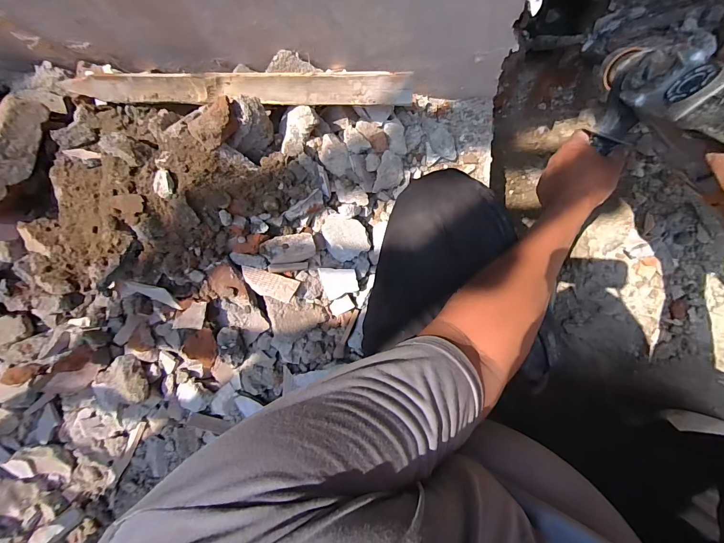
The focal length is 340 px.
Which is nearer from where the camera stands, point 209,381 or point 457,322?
point 457,322

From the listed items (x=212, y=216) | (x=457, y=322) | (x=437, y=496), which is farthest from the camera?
(x=212, y=216)

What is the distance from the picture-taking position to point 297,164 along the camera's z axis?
525mm

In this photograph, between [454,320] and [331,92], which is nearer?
[454,320]

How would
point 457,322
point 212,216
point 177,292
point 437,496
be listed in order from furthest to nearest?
point 177,292 → point 212,216 → point 457,322 → point 437,496

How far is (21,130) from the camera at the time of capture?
19.61 inches

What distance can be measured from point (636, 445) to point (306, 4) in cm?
85.4

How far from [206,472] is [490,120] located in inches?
25.52

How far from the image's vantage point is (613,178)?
1.423 feet

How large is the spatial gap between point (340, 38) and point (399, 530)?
0.54 m

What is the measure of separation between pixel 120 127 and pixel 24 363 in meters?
0.48

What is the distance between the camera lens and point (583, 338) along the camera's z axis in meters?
0.65

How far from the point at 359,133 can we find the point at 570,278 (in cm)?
49.3

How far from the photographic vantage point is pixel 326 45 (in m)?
0.49

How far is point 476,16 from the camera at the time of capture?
41.9 centimetres

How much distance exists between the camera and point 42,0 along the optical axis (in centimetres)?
42.3

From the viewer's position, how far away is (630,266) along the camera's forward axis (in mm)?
602

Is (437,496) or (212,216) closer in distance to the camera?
(437,496)

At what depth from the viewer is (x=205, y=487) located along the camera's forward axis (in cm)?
16.4

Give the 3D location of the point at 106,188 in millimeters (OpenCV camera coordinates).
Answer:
(-351, -114, 472)

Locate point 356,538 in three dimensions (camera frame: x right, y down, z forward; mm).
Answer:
(-3, 125, 160)

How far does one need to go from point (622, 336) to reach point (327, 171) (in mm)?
606

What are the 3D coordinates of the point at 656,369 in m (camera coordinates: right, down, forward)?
(0.520, 0.173, 0.606)
